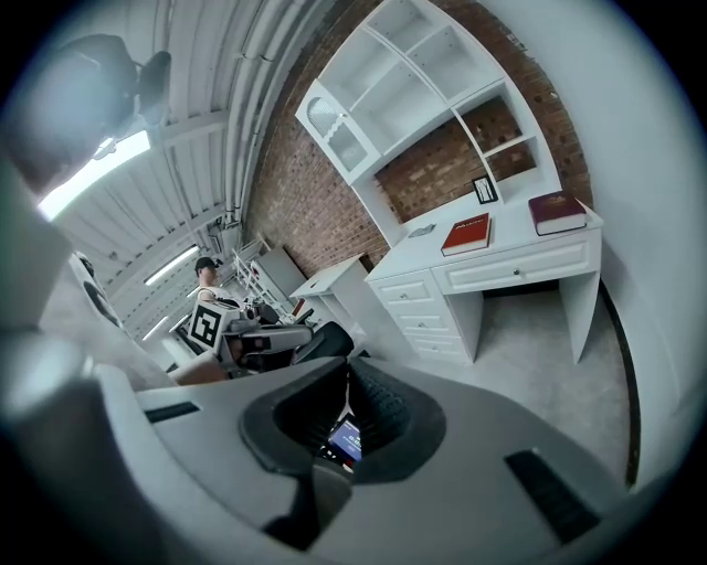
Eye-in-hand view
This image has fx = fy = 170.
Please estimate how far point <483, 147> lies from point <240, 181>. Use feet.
Approximately 8.8 feet
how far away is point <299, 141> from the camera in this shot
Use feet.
Approximately 4.3 feet
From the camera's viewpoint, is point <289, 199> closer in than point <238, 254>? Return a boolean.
True
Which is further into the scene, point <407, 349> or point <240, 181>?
Point <240, 181>
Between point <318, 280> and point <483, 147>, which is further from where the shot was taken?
Point <318, 280>
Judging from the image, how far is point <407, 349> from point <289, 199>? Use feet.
Approximately 6.9 feet
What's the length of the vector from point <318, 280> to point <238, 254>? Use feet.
Approximately 6.9 feet
